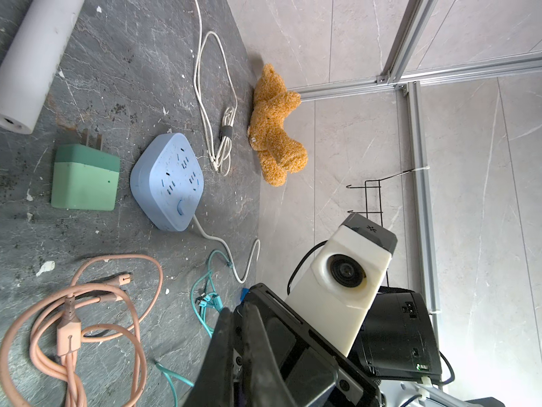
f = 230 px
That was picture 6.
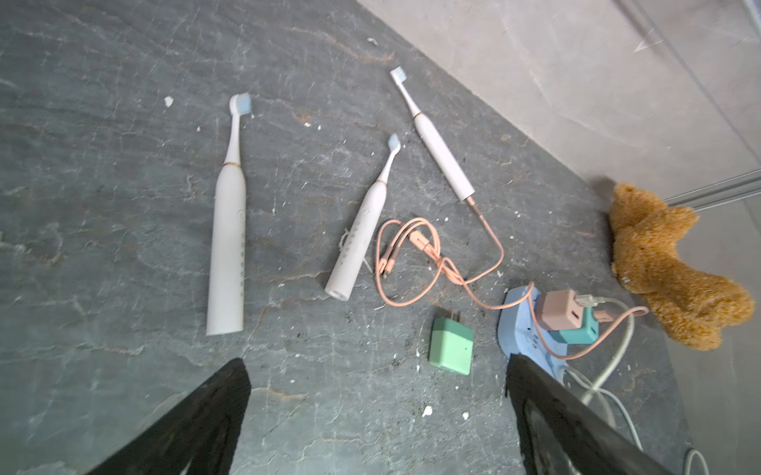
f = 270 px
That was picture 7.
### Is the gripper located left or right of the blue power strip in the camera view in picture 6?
right

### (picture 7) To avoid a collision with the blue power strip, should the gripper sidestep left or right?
left

